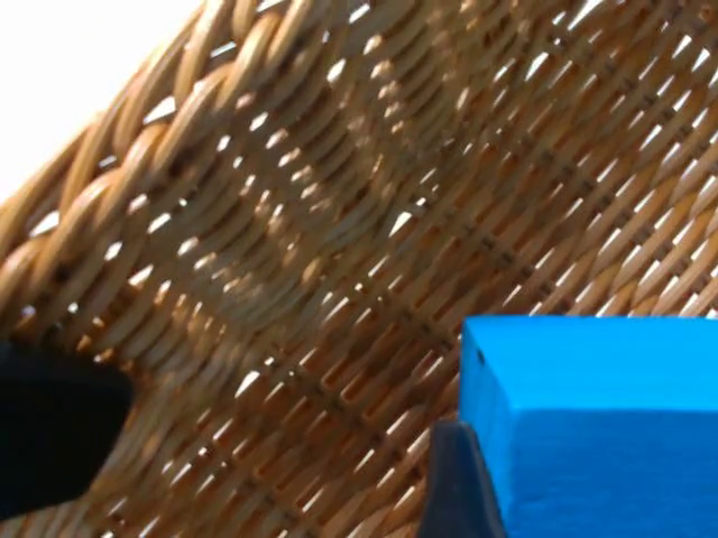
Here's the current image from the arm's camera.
Can you tell how far the blue cube at (595, 416) is from the camera?
9.2 centimeters
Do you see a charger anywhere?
No
How far apart, point to point, are the spot at (277, 124) and the spot at (175, 86)?
1.9 centimeters
Estimate the real-world distance between the spot at (671, 356) and the spot at (79, 313).
9.3 centimeters
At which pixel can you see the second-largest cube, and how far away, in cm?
The camera can't see the second-largest cube from here.
